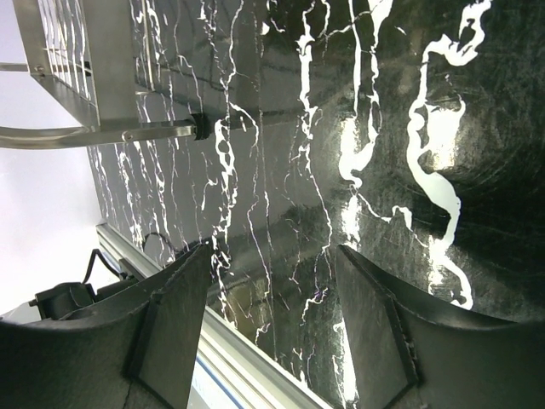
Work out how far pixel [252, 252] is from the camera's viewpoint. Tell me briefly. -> Looks like 274 mm.
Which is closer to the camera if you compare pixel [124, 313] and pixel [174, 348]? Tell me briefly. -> Going with pixel [124, 313].
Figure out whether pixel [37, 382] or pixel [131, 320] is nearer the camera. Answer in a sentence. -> It looks like pixel [37, 382] is nearer.
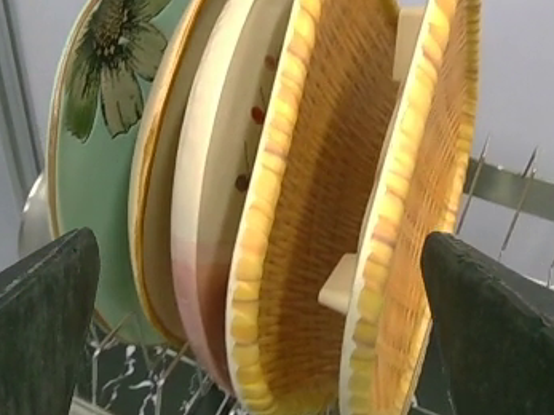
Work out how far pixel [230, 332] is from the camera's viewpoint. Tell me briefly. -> Looks like 198 mm.
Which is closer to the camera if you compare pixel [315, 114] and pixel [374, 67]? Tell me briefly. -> Going with pixel [315, 114].
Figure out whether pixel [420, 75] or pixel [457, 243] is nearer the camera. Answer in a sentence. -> It looks like pixel [457, 243] is nearer.
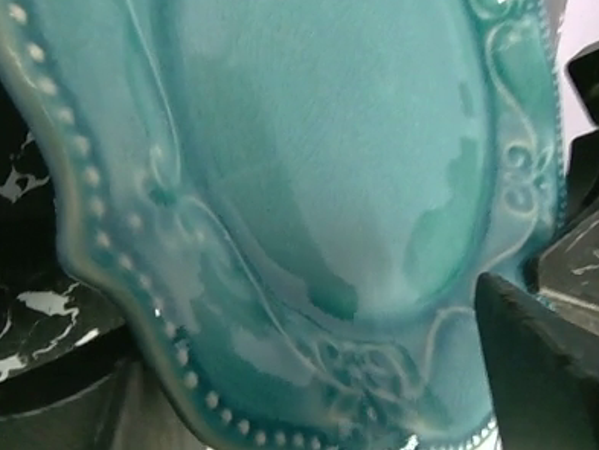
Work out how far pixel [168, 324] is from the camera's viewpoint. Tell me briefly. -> Looks like 97 mm.
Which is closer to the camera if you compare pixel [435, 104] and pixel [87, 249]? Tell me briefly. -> Going with pixel [87, 249].
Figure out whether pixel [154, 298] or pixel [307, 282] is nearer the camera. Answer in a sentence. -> It looks like pixel [154, 298] is nearer.
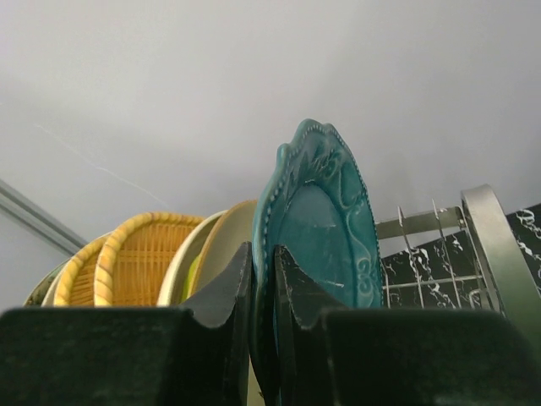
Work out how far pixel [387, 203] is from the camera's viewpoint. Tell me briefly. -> Looks like 619 mm.
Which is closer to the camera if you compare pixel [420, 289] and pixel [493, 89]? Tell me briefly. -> Going with pixel [493, 89].
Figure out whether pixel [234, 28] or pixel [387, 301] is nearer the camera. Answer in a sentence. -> It looks like pixel [234, 28] is nearer.
